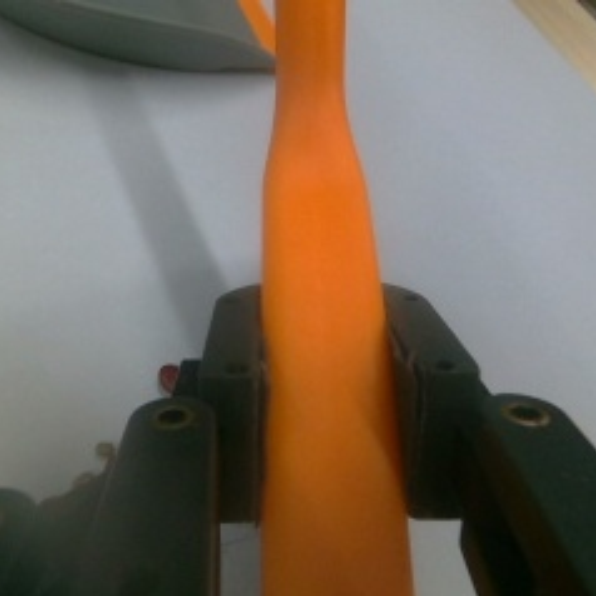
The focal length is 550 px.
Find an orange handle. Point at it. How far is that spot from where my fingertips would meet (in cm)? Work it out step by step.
Where the fingertips would meet: pixel (312, 341), depth ~ 11.2 cm
Orange handle: pixel (334, 512), depth ~ 7.5 cm
Ahead = object depth - fingertip depth = 7.5 - 11.2 = -3.7 cm
Right of the fingertips ~ 0.0 cm
Down from the fingertips ~ 2.1 cm
Distance = sqrt(ahead**2 + right**2 + down**2) = sqrt((-3.7)**2 + 0.0**2 + 2.1**2) = 4.3 cm
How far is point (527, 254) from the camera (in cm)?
20.9
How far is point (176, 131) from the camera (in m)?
0.207
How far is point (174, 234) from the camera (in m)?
0.181
